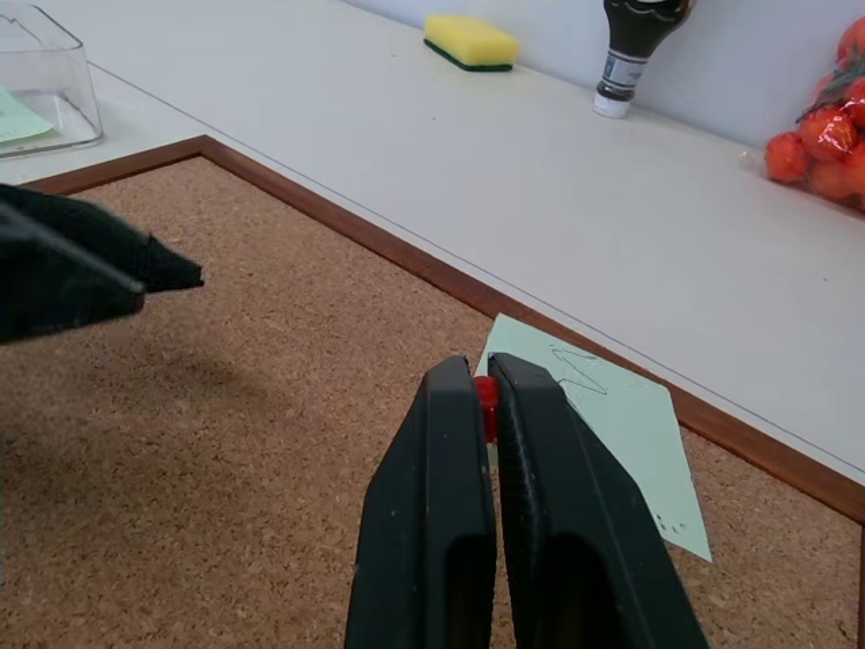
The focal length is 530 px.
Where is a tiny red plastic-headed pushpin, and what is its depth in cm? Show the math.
Location: (488, 386)
Edges: (484, 376), (497, 440)
Apparent size = sqrt((497 - 484)^2 + (440 - 376)^2) = 65 px
Actual size ≈ 1.1 cm
Distance = focal length * actual size / apparent size = 530 * 1.1 / 65 = 9.0 cm
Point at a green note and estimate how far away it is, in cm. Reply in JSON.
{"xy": [31, 121], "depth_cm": 32.9}
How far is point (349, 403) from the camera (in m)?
0.19
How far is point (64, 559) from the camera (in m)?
0.14
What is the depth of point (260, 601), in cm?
13.5
